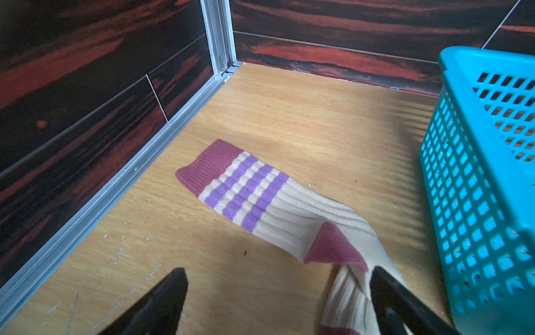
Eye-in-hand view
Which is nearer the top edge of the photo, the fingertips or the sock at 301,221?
the sock at 301,221
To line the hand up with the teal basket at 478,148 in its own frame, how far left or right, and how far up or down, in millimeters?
129 millimeters to the right, then 46 millimeters up
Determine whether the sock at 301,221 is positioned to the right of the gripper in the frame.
yes
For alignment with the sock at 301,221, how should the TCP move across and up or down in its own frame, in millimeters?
29 millimeters to the right, then 36 millimeters down
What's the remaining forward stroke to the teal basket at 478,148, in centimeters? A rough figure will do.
5 centimeters
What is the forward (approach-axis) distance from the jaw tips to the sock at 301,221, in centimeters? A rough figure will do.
8 centimeters
